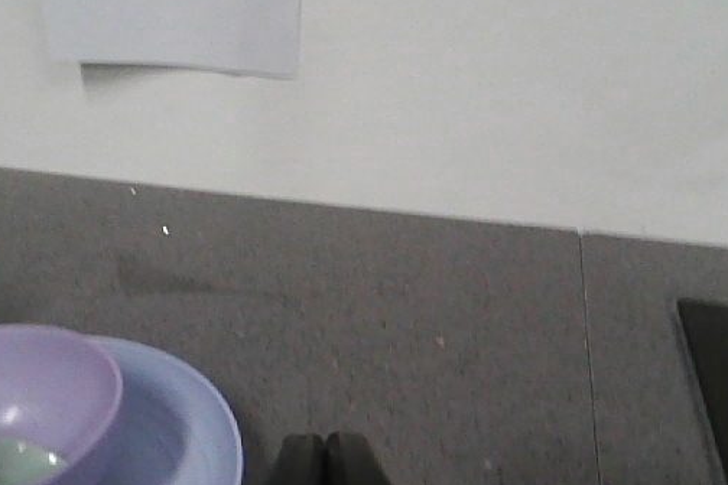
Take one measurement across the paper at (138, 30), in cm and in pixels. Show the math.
Real span ≈ 20.6 cm
Endpoints: (46, 30), (298, 30)
Span in pixels = 298 - 46 = 252 px
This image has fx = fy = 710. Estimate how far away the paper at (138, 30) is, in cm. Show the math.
Distance = focal length · real span / span in pixels = 710 · 20.6 / 252 = 58.0 cm
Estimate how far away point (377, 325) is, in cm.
47.1
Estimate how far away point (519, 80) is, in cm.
53.6
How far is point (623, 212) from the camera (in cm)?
56.9
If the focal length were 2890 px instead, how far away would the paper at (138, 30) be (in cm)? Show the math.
Distance = focal length · real span / span in pixels = 2890 · 20.6 / 252 = 236.2 cm
